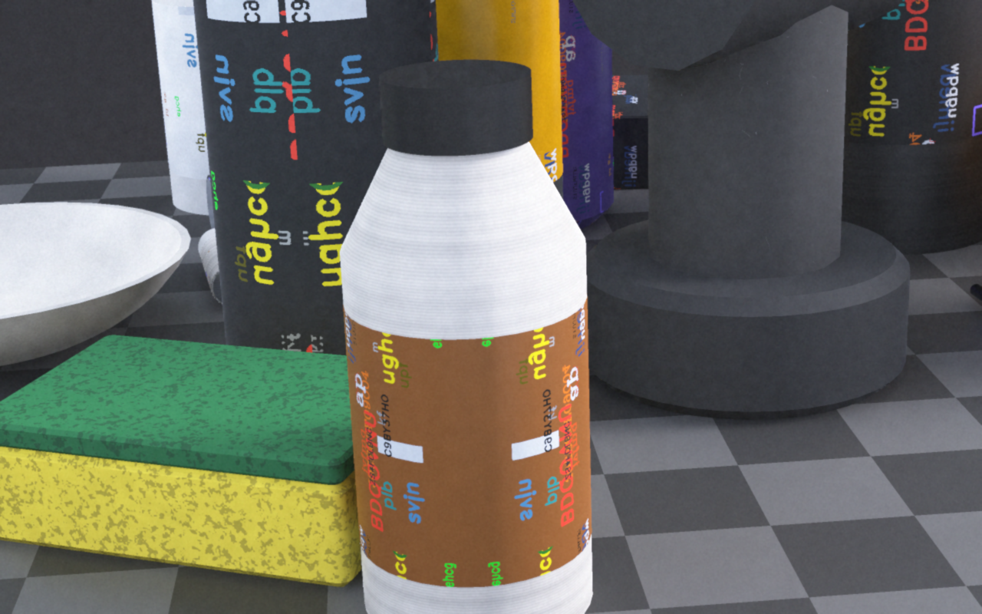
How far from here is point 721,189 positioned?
43.8 cm

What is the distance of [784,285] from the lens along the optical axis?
17.23 inches

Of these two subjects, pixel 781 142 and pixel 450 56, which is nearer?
pixel 781 142

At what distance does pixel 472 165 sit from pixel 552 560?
0.273ft

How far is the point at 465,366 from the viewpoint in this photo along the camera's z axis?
0.311 metres

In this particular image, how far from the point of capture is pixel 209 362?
0.408 m

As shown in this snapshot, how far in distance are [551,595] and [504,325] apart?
0.061 meters

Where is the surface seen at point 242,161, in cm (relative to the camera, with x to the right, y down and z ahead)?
(-6.7, -3.9, 43.4)

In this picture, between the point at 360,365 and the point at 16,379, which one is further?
the point at 16,379

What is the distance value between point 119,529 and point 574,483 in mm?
111

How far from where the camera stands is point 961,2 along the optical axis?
549 millimetres

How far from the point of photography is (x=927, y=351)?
48.5 centimetres

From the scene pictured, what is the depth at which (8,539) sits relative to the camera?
1.269 feet

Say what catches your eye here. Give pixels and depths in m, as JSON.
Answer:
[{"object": "sponge", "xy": [187, 459], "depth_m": 0.360}]

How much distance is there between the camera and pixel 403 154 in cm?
31.4

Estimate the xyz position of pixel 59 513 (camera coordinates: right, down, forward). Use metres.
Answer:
(-0.100, 0.048, 0.377)

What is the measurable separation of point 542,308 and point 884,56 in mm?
285

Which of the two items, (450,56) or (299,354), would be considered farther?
(450,56)
